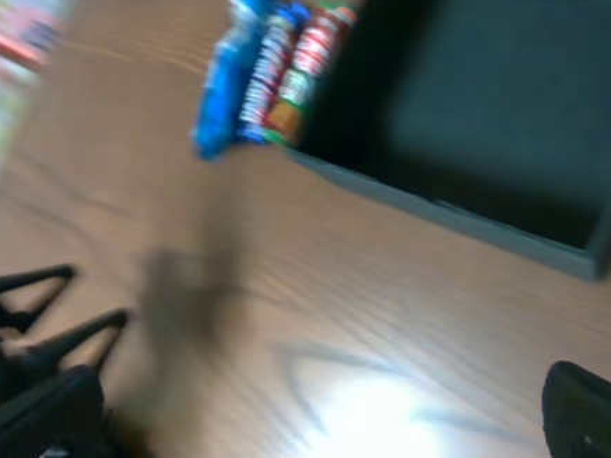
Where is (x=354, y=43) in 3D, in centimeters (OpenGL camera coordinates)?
(3.4, 12.7, -31.2)

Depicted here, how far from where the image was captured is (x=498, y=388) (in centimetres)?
27.6

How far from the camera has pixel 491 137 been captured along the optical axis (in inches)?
12.21

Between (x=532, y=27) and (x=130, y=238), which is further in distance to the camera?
(x=130, y=238)

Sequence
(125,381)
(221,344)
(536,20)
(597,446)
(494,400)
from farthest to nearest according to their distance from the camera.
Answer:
(125,381), (221,344), (536,20), (494,400), (597,446)

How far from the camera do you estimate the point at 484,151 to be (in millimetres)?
310

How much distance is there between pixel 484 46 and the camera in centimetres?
32.7

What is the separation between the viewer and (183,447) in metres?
0.404

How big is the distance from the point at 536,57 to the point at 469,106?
5.2 cm

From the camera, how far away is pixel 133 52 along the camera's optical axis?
0.601 metres

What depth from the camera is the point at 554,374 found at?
0.091m

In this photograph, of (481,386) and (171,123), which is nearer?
(481,386)

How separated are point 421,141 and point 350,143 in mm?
53

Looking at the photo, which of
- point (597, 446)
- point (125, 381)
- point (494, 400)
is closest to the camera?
point (597, 446)

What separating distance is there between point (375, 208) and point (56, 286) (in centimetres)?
29.6

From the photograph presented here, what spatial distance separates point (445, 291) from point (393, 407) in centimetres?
8.8

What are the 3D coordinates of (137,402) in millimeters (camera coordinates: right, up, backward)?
(-166, -173, -450)

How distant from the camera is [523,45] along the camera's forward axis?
0.311m

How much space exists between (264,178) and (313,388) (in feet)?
0.627

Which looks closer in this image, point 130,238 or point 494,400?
point 494,400

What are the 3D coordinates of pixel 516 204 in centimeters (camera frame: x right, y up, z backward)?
(13.8, 1.6, -29.2)

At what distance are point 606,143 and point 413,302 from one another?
0.157 meters

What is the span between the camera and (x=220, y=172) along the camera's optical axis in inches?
17.94
